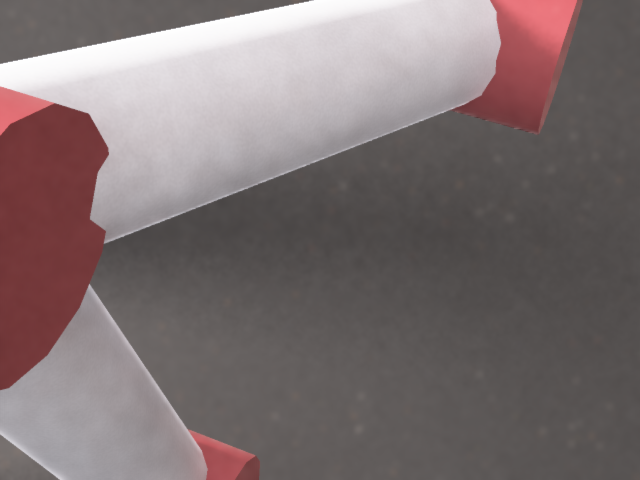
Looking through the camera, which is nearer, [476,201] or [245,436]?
[245,436]

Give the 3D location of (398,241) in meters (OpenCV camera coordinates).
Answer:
(0.048, 0.001, 0.565)

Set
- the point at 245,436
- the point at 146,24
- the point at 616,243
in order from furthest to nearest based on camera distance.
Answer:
the point at 146,24 → the point at 616,243 → the point at 245,436

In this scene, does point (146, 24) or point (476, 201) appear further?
point (146, 24)

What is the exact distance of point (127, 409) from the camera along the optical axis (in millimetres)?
246

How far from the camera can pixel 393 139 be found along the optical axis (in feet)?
2.029

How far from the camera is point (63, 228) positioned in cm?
16.7

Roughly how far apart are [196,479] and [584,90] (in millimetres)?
438

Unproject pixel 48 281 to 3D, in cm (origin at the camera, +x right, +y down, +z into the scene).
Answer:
(-4.9, 0.8, 16.8)

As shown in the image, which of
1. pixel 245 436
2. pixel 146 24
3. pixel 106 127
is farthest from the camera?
pixel 146 24

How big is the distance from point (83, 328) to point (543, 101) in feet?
0.498

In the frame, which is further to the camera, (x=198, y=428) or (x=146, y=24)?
(x=146, y=24)

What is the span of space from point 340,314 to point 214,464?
0.194 meters

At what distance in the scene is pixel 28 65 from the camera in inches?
6.92

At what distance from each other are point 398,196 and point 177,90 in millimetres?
407

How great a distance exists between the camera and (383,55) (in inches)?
9.22

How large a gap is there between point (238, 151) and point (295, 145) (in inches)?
0.76

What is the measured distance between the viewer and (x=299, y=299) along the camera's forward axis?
0.539 meters

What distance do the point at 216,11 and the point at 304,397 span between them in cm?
33.5

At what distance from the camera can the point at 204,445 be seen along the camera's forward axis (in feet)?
1.176

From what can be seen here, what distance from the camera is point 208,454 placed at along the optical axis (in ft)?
1.163

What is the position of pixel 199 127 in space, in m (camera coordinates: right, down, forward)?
(-0.025, -0.023, 0.190)

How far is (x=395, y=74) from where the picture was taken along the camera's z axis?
9.33 inches
